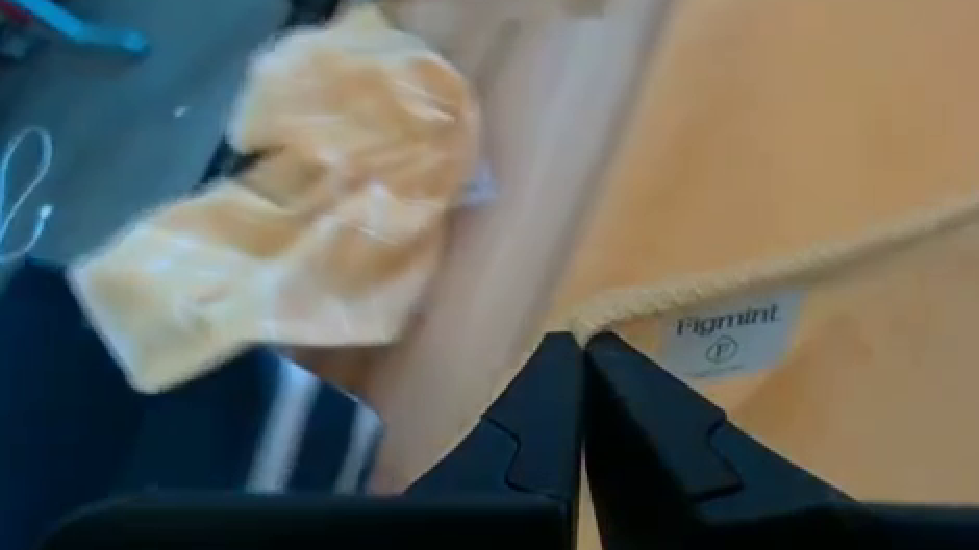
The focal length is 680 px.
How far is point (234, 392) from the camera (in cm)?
50.6
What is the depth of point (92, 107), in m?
2.292
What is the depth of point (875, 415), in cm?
32.9
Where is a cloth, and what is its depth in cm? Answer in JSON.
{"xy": [286, 261], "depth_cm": 37.8}
